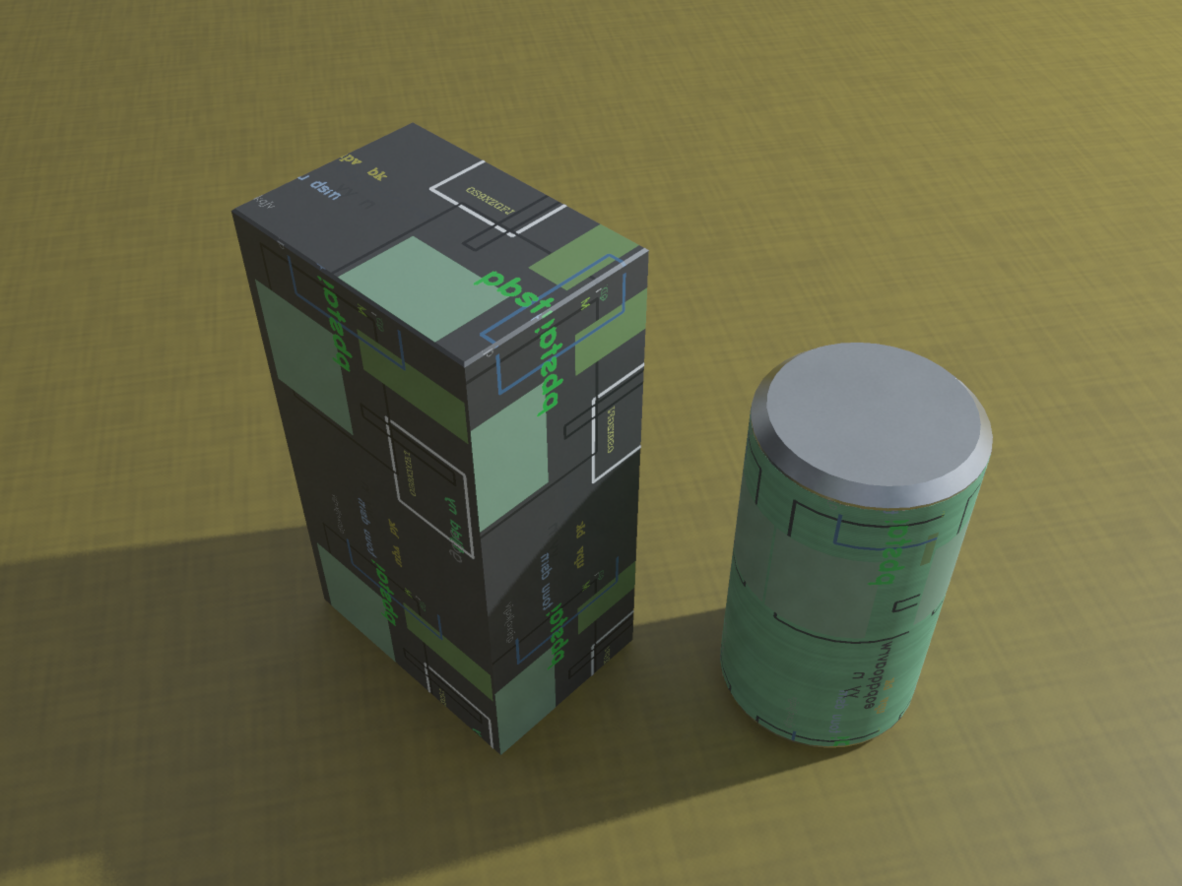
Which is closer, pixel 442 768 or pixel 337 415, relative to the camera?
pixel 337 415

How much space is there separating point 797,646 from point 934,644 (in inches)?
3.50

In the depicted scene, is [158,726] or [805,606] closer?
[805,606]

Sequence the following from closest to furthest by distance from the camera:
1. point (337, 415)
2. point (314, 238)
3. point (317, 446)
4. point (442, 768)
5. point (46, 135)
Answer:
point (314, 238) < point (337, 415) < point (317, 446) < point (442, 768) < point (46, 135)

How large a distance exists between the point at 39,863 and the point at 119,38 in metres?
0.554

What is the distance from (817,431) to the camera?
1.085ft

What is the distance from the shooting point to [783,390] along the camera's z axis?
0.343 meters

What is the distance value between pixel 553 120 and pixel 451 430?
16.69 inches

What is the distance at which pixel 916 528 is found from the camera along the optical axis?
32.3cm

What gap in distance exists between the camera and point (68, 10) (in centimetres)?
78.6

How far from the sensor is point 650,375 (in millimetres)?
532

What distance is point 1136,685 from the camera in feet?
1.371

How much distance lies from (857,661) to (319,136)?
0.452 metres

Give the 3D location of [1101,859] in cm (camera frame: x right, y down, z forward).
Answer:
(15.5, 12.7, 37.3)

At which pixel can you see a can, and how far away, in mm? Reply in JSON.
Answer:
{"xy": [847, 537], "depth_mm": 326}

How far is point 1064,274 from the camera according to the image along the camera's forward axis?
0.585m

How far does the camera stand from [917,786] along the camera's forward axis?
391 mm

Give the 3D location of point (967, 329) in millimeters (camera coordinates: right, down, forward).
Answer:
(171, -51, 555)
